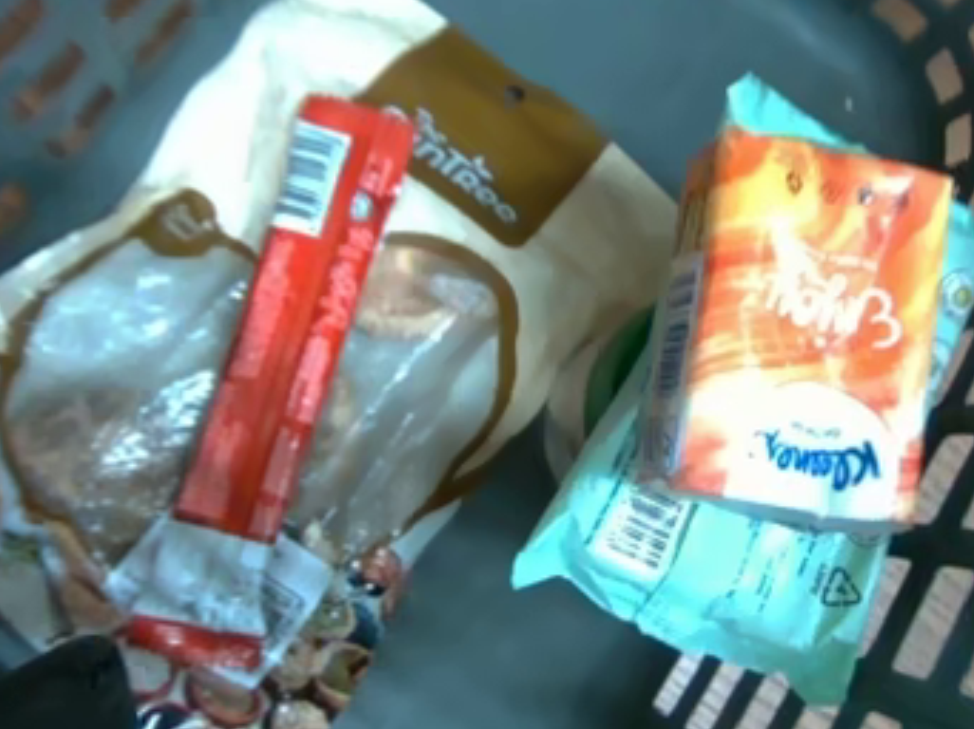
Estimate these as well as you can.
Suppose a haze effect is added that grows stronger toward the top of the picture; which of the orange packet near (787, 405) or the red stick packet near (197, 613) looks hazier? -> the orange packet
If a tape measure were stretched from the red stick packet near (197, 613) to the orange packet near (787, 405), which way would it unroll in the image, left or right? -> right
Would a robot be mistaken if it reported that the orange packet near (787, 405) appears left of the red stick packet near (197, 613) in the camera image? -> yes
